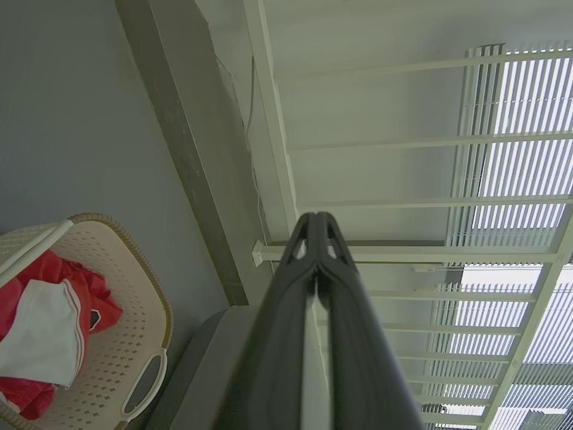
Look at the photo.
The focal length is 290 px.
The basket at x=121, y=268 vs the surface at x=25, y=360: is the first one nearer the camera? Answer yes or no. no
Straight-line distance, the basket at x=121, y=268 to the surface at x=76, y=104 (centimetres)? 29.2
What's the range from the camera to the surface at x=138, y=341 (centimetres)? 50.4
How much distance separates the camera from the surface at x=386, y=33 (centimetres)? 72.0
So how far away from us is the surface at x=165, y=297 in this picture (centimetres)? 50.7
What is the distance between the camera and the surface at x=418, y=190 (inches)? 36.4
